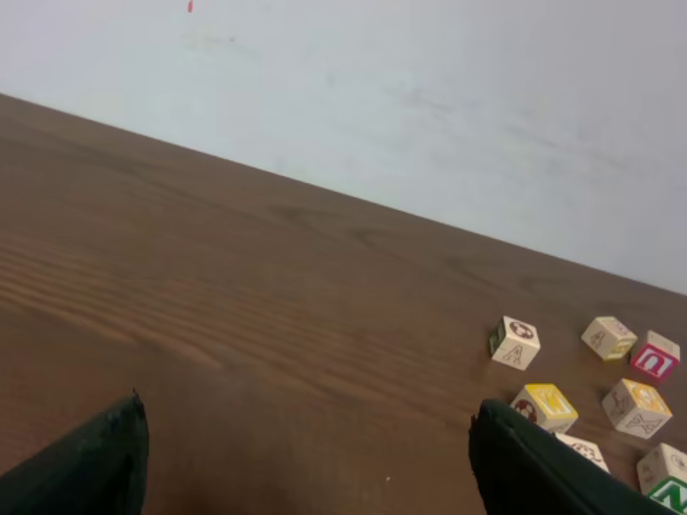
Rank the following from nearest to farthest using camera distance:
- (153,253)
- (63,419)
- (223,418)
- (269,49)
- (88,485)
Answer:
(88,485), (63,419), (223,418), (153,253), (269,49)

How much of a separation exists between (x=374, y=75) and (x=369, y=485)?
429mm

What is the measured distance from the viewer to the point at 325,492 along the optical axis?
0.865 ft

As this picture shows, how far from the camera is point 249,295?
1.262 ft

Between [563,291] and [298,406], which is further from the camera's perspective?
[563,291]

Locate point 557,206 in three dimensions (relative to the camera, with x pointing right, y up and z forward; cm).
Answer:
(26.8, 6.4, 60.3)

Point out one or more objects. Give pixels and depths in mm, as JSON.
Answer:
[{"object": "pale wall", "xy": [424, 86], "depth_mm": 538}]

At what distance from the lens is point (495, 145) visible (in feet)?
1.865

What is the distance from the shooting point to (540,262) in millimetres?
610

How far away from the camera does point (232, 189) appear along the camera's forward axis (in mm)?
529

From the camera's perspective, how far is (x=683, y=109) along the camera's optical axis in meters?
0.543

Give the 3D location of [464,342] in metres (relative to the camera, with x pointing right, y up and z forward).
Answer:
(0.107, -0.076, 0.423)

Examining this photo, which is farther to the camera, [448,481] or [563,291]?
[563,291]

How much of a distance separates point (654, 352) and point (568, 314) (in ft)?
0.288

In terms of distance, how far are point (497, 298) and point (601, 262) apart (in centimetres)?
22.4

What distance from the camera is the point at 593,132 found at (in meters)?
0.558

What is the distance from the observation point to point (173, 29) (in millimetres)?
514

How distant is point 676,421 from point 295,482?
35.6 centimetres
